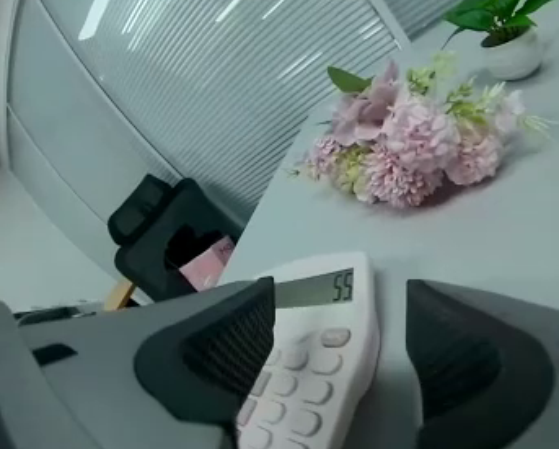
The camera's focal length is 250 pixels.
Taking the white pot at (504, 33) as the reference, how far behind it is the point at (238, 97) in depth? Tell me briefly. Roughly 0.732 m.
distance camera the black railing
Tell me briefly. I can't see the black railing here.
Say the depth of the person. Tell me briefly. I can't answer that: there isn't a person in the photo.
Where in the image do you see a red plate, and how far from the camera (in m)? I can't see the red plate here.
